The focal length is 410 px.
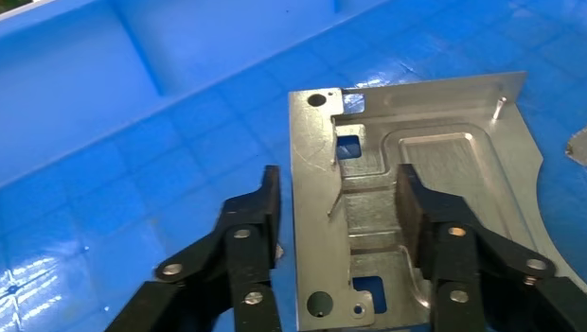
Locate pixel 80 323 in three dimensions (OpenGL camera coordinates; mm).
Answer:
(-113, -84, -222)

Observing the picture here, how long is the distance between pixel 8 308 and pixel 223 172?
0.463 feet

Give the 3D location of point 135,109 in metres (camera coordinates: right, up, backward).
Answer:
(-0.116, 0.042, -0.310)

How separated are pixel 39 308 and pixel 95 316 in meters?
0.04

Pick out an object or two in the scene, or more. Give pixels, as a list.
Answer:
- plate (372, 209)

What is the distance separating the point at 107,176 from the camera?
28.6cm

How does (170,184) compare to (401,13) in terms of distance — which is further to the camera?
(401,13)

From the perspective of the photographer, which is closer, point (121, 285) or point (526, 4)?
point (121, 285)

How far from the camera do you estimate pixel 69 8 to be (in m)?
0.24

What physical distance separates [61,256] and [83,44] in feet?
0.43

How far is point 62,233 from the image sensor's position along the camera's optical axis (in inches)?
10.27

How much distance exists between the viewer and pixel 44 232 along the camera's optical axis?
0.26m

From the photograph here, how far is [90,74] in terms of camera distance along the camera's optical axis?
0.28 metres

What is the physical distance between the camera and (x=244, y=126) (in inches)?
11.68

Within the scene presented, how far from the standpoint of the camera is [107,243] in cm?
25.0

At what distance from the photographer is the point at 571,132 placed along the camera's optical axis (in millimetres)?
255

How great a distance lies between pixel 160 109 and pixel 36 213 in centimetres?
11.0

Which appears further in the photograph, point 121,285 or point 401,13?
point 401,13
